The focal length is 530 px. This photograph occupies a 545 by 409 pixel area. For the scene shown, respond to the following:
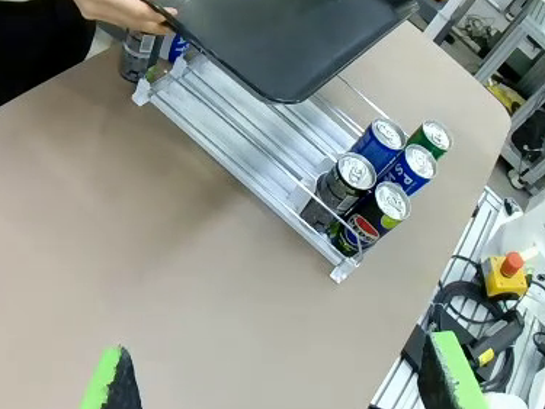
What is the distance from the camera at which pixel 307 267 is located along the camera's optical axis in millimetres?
675

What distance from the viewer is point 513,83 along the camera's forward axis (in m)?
2.664

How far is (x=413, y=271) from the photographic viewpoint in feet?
2.448

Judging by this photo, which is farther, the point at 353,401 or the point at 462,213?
the point at 462,213

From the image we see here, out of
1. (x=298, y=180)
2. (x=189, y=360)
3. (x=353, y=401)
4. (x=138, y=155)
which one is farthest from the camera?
(x=298, y=180)

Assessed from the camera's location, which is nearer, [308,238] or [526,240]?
[308,238]

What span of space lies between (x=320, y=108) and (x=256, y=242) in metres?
0.289

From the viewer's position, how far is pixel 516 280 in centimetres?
93.6

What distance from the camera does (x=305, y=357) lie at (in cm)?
60.8

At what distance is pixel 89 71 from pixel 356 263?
45.1 centimetres

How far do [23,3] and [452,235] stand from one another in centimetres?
82.1

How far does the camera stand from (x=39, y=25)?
84.9 centimetres

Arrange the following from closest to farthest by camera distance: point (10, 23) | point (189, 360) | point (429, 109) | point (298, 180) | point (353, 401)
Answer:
point (189, 360)
point (353, 401)
point (298, 180)
point (10, 23)
point (429, 109)

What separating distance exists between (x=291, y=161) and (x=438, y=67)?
20.91 inches

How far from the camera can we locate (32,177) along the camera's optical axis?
0.581m

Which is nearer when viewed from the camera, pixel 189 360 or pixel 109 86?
pixel 189 360

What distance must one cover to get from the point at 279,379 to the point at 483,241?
0.671 m

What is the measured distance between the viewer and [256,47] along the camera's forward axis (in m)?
0.561

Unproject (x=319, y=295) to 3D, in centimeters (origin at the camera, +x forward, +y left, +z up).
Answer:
(66.1, -6.0, -11.5)

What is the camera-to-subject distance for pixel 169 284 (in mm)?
586

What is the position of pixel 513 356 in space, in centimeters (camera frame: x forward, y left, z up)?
(91.9, -46.9, -29.1)

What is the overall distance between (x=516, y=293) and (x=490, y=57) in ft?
4.970

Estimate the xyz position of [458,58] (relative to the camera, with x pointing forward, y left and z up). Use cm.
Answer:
(283.8, -108.0, 83.6)
